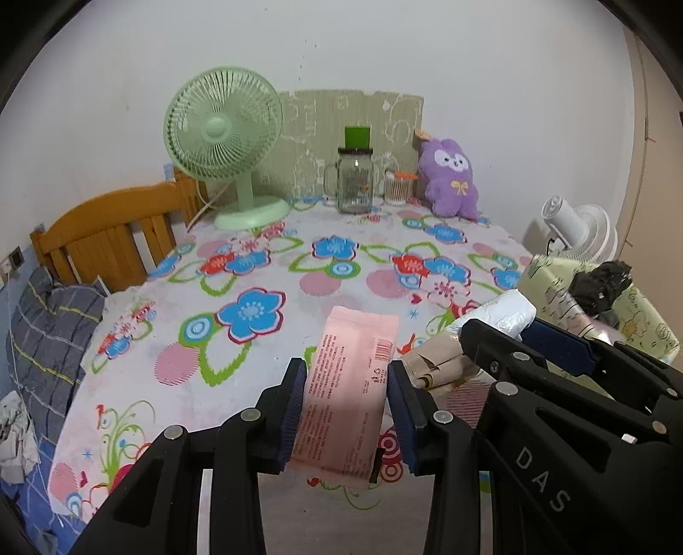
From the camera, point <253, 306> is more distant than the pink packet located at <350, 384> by 18.7 cm.
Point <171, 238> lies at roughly 63.9 cm from the camera.
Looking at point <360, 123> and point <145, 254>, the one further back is point <145, 254>.
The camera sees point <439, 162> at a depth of 52.2 cm.
